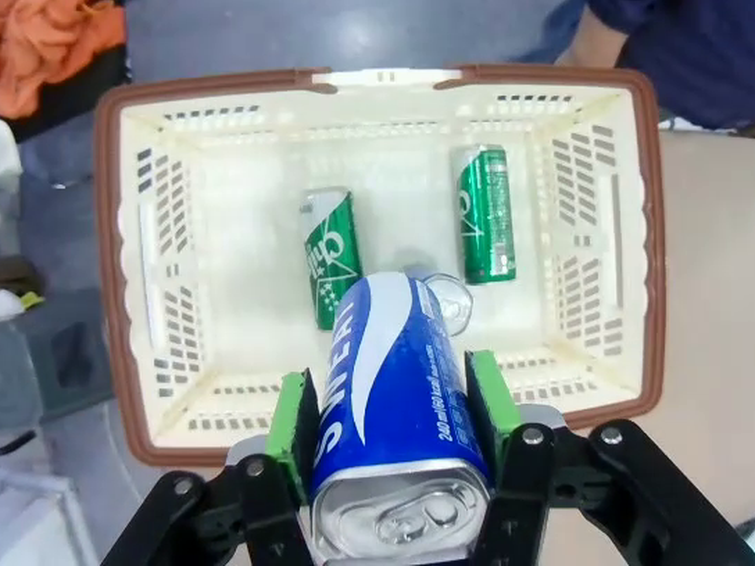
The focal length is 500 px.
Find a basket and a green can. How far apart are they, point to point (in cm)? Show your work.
Basket: pixel (207, 163), depth ≈ 47.8 cm
Green can: pixel (479, 164), depth ≈ 44.9 cm
Offset in the image plane ≈ 26.1 cm
Depth offset = 47.8 − 44.9 = 2.9 cm
Straight-line distance = √(offset in the image plane² + depth offset²) = √(26.1² + 2.9²) = 26.3 cm
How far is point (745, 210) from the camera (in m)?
0.61
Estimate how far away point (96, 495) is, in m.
1.25
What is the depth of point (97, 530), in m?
1.25
